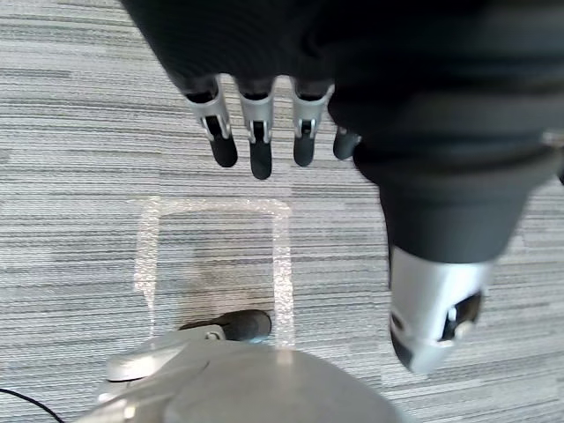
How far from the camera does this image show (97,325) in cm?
49.9

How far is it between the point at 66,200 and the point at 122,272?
180mm

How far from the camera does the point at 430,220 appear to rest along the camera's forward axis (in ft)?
0.198

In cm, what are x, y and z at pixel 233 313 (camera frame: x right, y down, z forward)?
(-11.4, 19.1, 53.8)

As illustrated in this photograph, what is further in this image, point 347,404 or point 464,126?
point 347,404

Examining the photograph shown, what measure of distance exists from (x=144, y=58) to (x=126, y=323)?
0.572 meters

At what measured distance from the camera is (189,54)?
70mm

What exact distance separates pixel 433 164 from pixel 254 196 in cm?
55.2

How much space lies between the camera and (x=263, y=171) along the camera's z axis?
0.577ft

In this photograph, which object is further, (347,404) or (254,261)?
(254,261)

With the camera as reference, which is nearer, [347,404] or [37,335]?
[347,404]

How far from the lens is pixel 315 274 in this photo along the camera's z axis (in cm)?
58.4

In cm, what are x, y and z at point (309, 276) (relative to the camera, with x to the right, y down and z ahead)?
(4.4, 12.5, 58.1)

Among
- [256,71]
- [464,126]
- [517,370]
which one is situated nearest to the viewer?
[464,126]

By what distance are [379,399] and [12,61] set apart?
2.857 feet

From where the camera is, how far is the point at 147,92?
593 mm

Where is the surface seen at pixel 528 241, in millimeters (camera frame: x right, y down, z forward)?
(648, 63, 723)

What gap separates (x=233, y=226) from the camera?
0.571 metres

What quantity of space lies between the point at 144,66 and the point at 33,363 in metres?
0.632

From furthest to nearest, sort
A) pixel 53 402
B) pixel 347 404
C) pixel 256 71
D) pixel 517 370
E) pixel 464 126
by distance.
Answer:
pixel 517 370, pixel 53 402, pixel 347 404, pixel 256 71, pixel 464 126

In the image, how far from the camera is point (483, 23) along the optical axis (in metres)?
0.042

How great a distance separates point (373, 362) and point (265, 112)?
1.961ft

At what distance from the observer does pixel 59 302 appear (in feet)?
1.623
